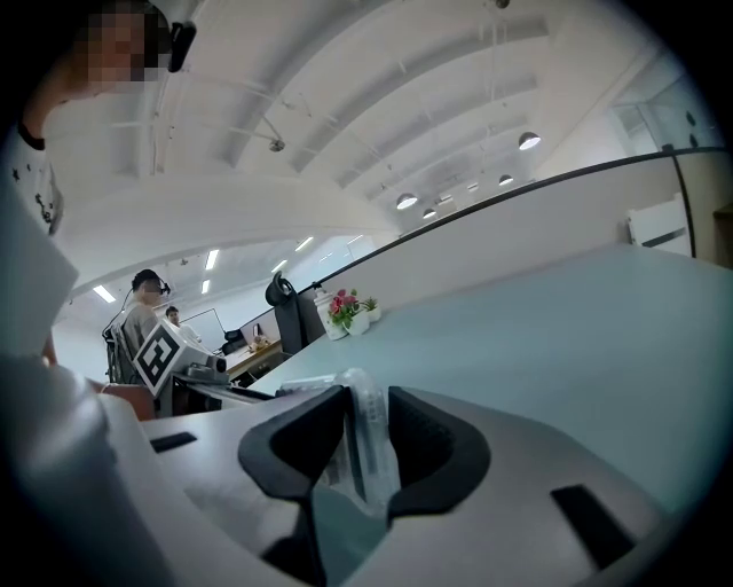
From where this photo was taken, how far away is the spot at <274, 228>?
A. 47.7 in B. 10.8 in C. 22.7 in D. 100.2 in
D
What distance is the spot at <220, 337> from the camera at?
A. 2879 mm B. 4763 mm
A
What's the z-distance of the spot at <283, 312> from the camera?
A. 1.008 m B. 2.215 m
A
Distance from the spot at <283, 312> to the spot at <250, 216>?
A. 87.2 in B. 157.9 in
A
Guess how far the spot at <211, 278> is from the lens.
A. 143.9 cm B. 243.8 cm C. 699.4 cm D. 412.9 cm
D
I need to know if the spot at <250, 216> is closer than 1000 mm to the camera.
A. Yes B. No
B
